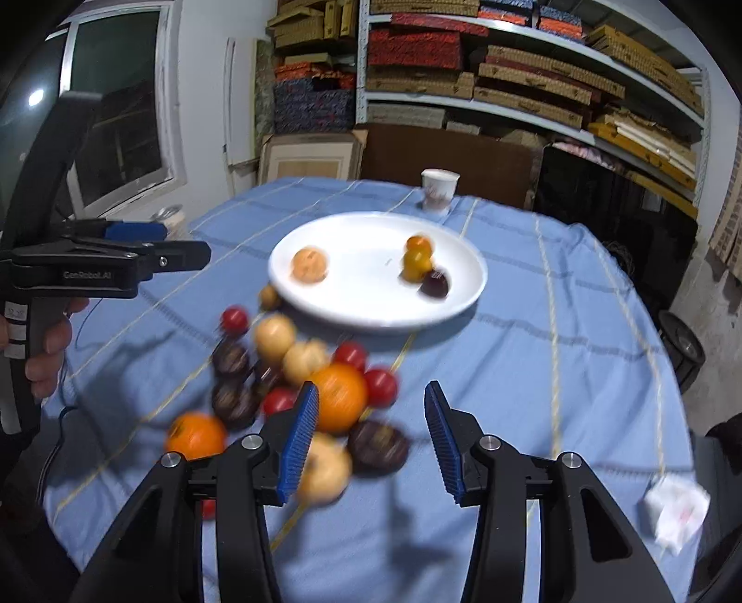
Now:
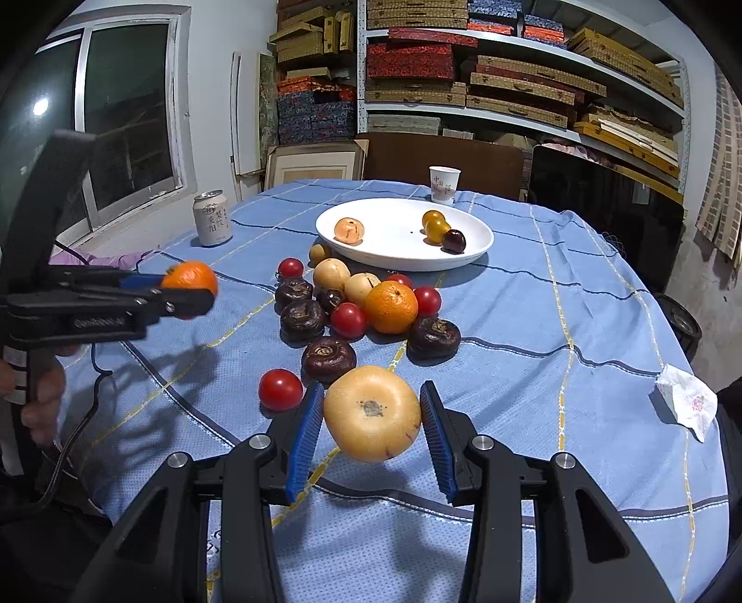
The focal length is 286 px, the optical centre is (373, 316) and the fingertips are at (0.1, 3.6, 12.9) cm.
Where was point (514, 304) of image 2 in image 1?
[498, 381]
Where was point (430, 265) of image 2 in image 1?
[397, 325]
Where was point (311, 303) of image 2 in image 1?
[243, 381]
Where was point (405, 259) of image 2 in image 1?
[366, 318]
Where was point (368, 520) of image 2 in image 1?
out of view
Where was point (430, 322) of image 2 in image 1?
[371, 431]
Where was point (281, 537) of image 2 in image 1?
out of view
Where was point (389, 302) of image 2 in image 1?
[326, 400]
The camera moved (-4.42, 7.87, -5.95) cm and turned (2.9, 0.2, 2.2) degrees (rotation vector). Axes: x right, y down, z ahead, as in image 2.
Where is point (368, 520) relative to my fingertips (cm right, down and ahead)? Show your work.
Match in image 1: out of view, so can't triangulate
Depth by eye ≈ 12.2 cm
Right of the camera ≈ -0.2 cm
Down from the camera ≈ 10.7 cm
From the fingertips = (right, down, depth) - fingertips = (-0.2, 10.7, 12.2) - (0.1, 3.6, 12.9) = (-0.3, 7.1, -0.7) cm
Between the fingers? no
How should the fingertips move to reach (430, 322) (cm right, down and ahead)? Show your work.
Match in image 1: (371, 431)
Lens distortion: small
Without the rotation = (371, 431) rotated by (-2.9, -0.2, -2.2) degrees = (375, 448)
Parallax in y = 448 - 322 = 126 px
Pixels from centre = 448 - 316 = 132 px
Depth = (focal length · move down - pixels from centre · move ahead) / parallax = (286 · 7.87 - 132 · (-5.95)) / 126 = (2250.82 - (-785.4)) / 126 = 3036.22 / 126 = 24.1 cm
Right of the camera = (x - centre x) · depth / focal length = (430 - 373) · 24.1 / 286 = 4.8 cm
Down from the camera = (y - centre y) · depth / focal length = (322 - 316) · 24.1 / 286 = 0.5 cm
From the fingertips = (right, down, depth) - fingertips = (4.8, 0.5, 24.1) - (0.1, 3.6, 12.9) = (4.7, -3.1, 11.2) cm
Between the fingers? no
